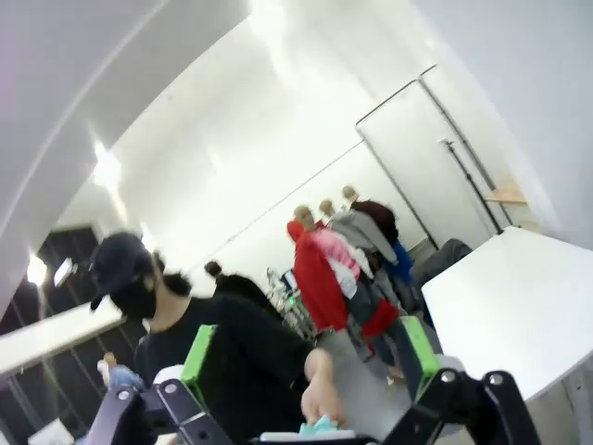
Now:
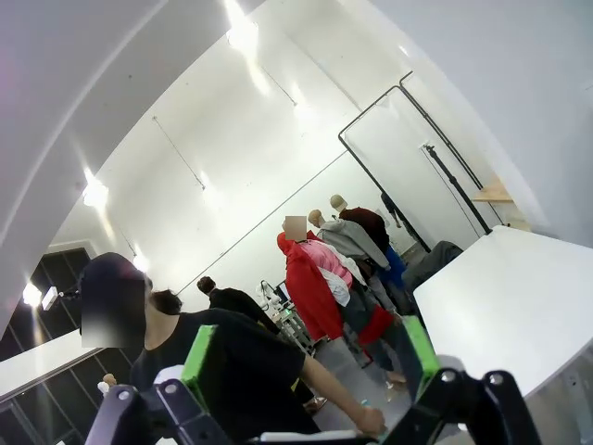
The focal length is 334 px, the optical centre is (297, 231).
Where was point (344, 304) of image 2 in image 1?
[350, 296]
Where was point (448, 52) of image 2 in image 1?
[471, 48]
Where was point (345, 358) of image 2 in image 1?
[347, 350]
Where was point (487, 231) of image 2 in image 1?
[499, 231]
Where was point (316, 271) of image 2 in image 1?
[324, 261]
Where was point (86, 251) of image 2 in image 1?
[93, 230]
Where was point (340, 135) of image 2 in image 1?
[357, 125]
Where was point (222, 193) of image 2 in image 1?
[234, 177]
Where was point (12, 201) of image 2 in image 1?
[23, 174]
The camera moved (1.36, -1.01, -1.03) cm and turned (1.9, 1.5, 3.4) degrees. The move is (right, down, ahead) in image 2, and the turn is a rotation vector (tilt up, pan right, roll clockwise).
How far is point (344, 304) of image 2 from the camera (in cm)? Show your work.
In image 1: (350, 296)
Lens distortion: small
Without the rotation = (350, 296) rotated by (-1.9, -1.5, -3.4) degrees = (346, 304)
Parallax in x = 346 - 344 = 2 px, too small to triangulate
Depth by eye ≈ 241.5 cm
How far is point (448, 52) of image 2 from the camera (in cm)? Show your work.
In image 1: (471, 48)
Lens distortion: too large to triangulate
Depth by eye ≈ 112.5 cm
